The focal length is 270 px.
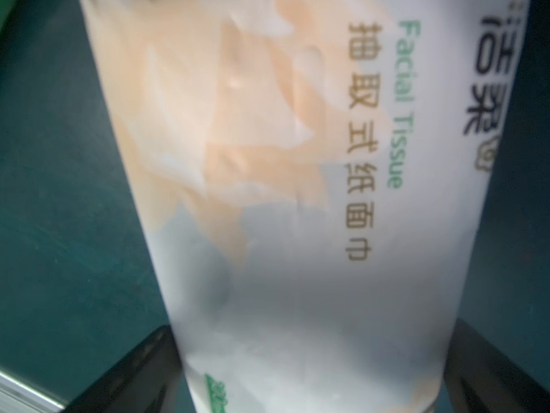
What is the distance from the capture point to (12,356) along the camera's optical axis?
0.199 metres

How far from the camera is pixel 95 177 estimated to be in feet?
0.439

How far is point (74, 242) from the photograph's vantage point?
152 millimetres

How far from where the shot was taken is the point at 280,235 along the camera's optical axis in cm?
7.3

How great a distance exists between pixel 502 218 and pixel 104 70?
15.1 cm

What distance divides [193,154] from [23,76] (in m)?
0.104

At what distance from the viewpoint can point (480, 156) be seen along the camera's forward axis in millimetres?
59

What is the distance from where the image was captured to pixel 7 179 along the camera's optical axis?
0.464 feet

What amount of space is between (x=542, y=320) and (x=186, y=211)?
0.587ft

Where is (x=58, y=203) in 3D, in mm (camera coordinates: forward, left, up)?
(143, 102, 2)

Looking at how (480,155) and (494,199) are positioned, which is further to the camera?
(494,199)

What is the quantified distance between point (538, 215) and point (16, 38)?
0.223m

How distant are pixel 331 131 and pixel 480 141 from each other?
35 mm

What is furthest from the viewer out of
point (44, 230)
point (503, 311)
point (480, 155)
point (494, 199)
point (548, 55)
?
point (44, 230)

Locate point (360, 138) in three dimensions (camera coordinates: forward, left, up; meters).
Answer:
(0.060, -0.020, 0.015)

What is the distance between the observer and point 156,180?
0.073 meters

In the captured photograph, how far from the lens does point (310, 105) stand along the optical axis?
59mm

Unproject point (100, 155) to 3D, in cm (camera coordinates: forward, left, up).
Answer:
(12.8, 7.5, 2.1)

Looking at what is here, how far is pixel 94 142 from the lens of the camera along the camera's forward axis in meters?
0.126

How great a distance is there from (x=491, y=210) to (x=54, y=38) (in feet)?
0.619

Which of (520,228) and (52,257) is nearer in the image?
(520,228)

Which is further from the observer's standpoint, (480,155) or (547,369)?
(547,369)

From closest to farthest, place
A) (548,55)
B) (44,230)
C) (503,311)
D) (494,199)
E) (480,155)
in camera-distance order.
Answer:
(480,155) < (548,55) < (494,199) < (503,311) < (44,230)
